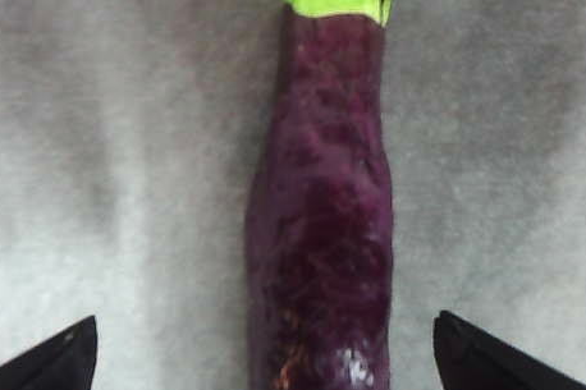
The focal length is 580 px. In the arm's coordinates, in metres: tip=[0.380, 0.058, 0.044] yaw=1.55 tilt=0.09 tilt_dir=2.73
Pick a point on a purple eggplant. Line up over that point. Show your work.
Purple eggplant: at (324, 292)
Where the gripper would land: (266, 333)
Gap right in the image ≈ 0.013 m
Gap up in the image ≈ 0.013 m
Image right, in the arm's axes = (cos(yaw), sin(yaw)) = (cos(1.55), sin(1.55)) = (0.021, 1.000)
Image up, in the arm's axes = (-sin(yaw), cos(yaw)) = (-1.000, 0.021)
Move = gap right × image right + gap up × image up = 0.013 × (0.021, 1.000) + 0.013 × (-1.000, 0.021) = (-0.013, 0.013) m
New position = tip + move = (0.380, 0.058) + (-0.013, 0.013) = (0.367, 0.071) m
Length of the move = √((-0.013)² + 0.013²) = 0.018 m
Lined up before moving (within 0.02 m)? 0.018 < 0.02, so yes
